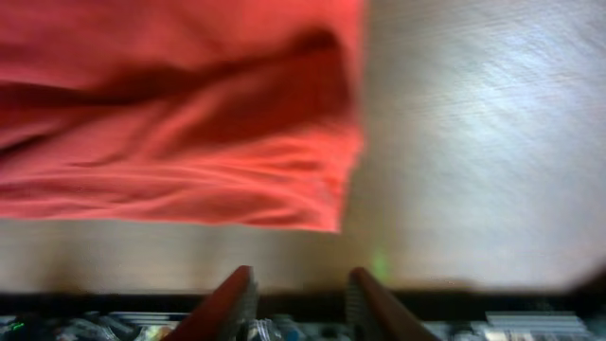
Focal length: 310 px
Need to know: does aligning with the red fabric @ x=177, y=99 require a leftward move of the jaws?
yes
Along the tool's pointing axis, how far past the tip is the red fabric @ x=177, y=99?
86 millimetres
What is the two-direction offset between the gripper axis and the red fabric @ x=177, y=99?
64 millimetres to the left / 38 millimetres up
